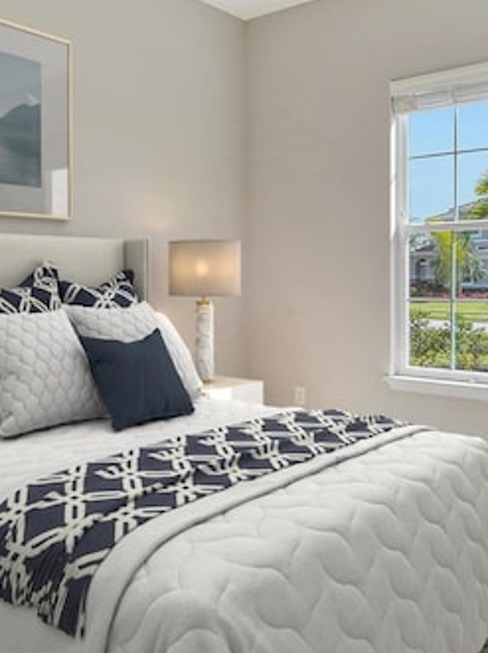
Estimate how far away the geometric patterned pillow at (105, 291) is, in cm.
323.8
